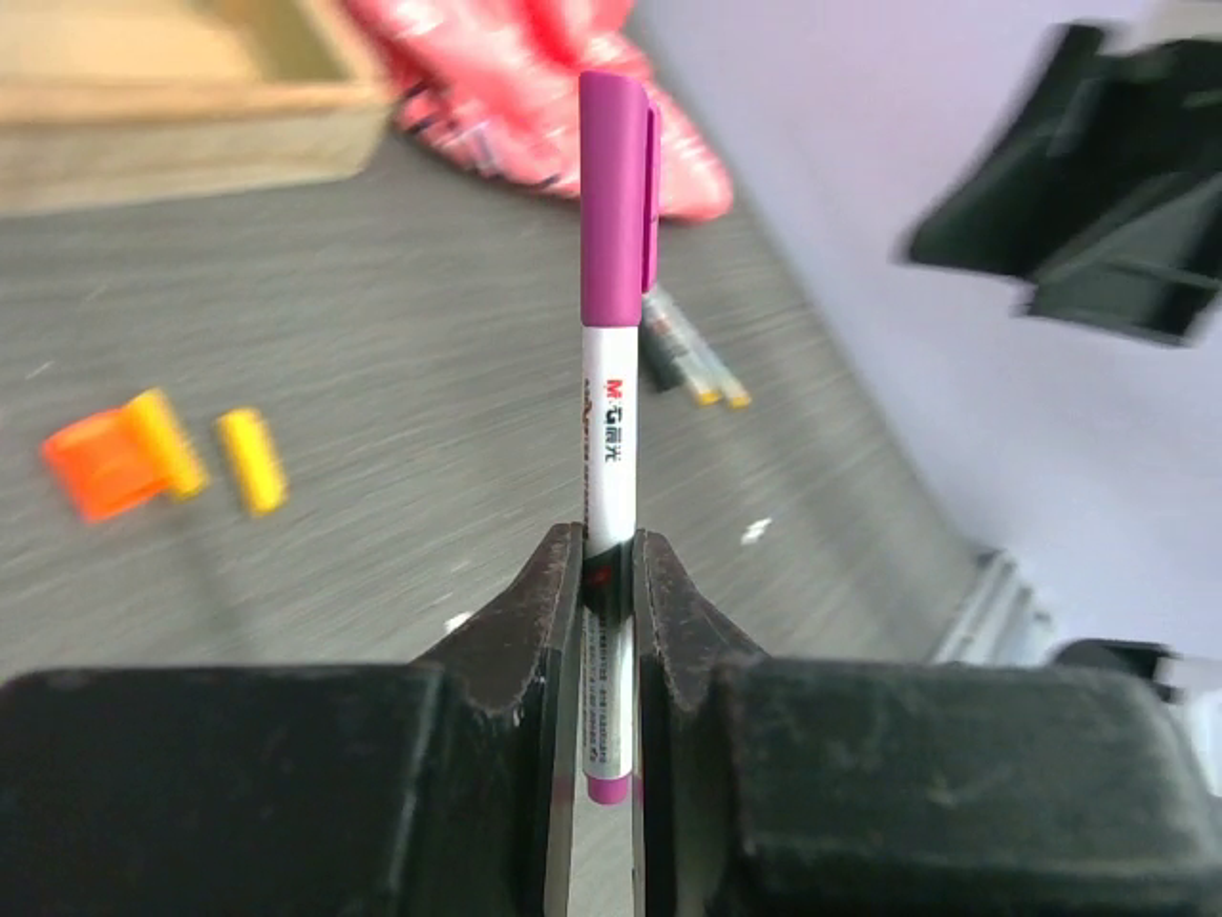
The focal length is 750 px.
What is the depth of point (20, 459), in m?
0.251
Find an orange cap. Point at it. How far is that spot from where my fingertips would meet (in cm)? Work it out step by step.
Where the fingertips would meet: at (600, 546), depth ≈ 14.9 cm
Orange cap: at (100, 459), depth ≈ 25.5 cm
Forward = object depth - fingertip depth = 25.5 - 14.9 = 10.6 cm
Right of the fingertips ≈ -17.4 cm
Down from the fingertips ≈ -1.8 cm
Straight-line distance = √(forward² + right² + down²) = √(10.6² + (-17.4)² + (-1.8)²) = 20.5 cm
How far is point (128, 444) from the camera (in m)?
0.264
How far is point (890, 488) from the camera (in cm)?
64.7
